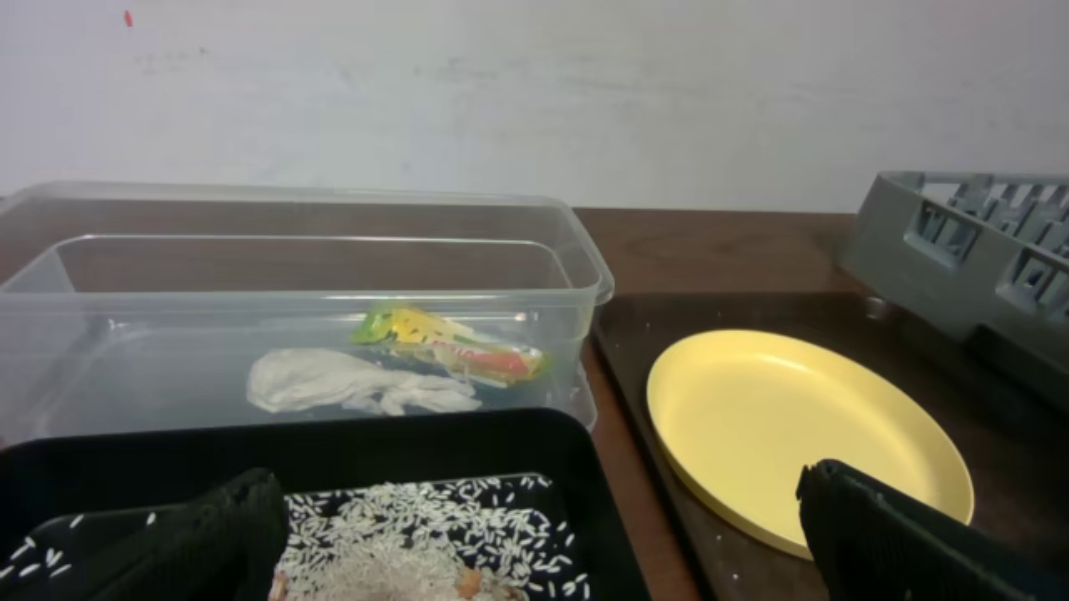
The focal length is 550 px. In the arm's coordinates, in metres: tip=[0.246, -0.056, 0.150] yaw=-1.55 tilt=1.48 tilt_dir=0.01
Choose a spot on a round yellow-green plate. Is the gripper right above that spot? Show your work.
Round yellow-green plate: pixel (765, 406)
Where the gripper would land: below the picture
Gap right in the picture ≈ 0.173 m
Gap up in the picture ≈ 0.208 m
Picture right, in the arm's axes = (cos(yaw), sin(yaw)) = (cos(-1.55), sin(-1.55)) = (0.021, -1.000)
Picture up, in the arm's axes = (-sin(yaw), cos(yaw)) = (1.000, 0.021)
Move = gap right × picture right + gap up × picture up = 0.173 × (0.021, -1.000) + 0.208 × (1.000, 0.021) = (0.212, -0.169) m
Target = tip + move = (0.246, -0.056) + (0.212, -0.169) = (0.458, -0.225) m
Length of the move = √(0.212² + (-0.169)²) = 0.271 m
Lined up (within 0.02 m)? 0.271 ≥ 0.02, so no
